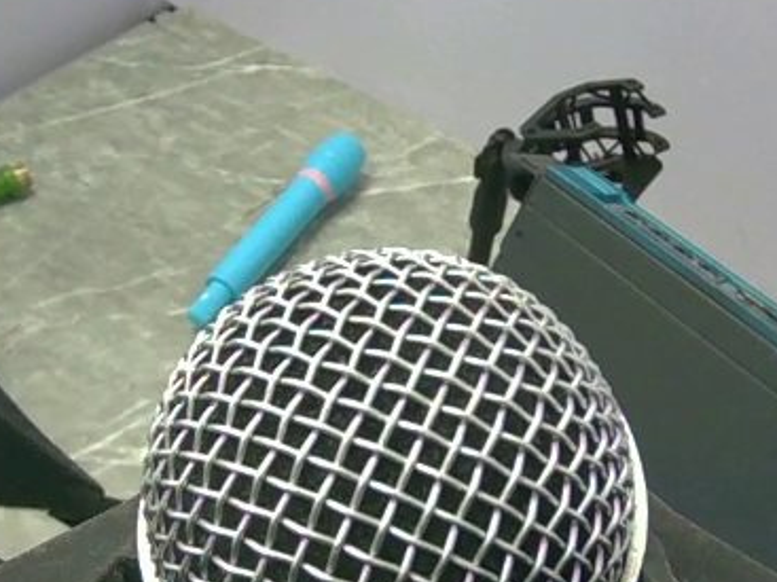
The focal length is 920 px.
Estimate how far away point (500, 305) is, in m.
0.093
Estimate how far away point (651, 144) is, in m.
0.582
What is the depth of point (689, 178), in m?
0.788
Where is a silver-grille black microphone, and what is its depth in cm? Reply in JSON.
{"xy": [392, 536], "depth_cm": 8.3}
